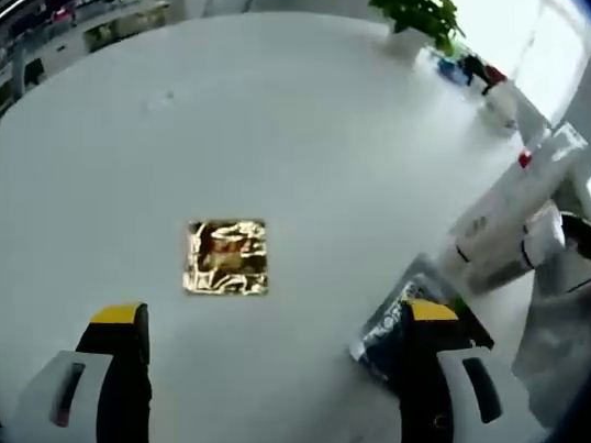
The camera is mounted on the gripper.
> What is the depth value of the crinkled gold-and-brown foil square? In inches, please. Format: JSON
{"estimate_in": 7.0}
> How broad is the crinkled gold-and-brown foil square? In inches, please. Format: JSON
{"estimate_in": 2.5}
